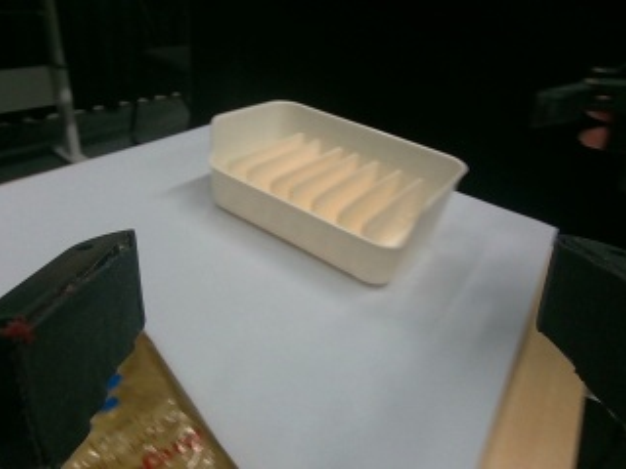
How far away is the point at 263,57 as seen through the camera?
1.264 meters

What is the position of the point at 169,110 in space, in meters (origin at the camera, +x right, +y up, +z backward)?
(-0.834, 0.720, -2.434)

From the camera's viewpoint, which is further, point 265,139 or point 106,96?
point 106,96

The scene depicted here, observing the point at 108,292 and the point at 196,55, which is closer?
the point at 108,292

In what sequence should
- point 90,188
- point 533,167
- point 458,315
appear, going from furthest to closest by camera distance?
point 533,167 → point 90,188 → point 458,315

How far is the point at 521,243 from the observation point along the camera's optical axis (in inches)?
19.44

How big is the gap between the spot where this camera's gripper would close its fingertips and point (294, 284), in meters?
0.263

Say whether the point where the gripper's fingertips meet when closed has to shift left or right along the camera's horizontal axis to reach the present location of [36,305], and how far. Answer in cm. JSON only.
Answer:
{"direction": "left", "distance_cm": 4.5}

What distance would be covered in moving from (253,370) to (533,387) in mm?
216

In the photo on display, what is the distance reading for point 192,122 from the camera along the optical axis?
5.480 ft

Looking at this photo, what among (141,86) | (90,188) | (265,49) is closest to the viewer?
(90,188)

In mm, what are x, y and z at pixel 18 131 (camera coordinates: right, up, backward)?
(-1383, 482, -1942)

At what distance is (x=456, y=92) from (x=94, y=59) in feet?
6.655

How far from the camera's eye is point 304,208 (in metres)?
0.394

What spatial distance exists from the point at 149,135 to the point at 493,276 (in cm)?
200.9

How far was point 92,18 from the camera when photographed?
2069 millimetres

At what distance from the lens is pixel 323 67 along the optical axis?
1.106 meters

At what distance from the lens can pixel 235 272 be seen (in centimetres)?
37.5

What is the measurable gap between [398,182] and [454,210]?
0.127 metres

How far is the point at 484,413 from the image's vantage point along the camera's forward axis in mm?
291

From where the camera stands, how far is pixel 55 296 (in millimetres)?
61

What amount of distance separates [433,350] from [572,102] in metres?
0.202

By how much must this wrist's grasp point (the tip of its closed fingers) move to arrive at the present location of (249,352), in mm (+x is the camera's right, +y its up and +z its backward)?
(-52, -77, -190)

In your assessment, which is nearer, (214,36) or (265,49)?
(265,49)

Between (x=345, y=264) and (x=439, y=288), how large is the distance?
9.3 cm

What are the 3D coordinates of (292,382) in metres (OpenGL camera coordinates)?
(-0.014, -0.100, -0.288)

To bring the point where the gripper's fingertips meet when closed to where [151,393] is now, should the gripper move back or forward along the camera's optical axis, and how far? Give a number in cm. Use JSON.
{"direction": "forward", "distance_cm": 12.4}
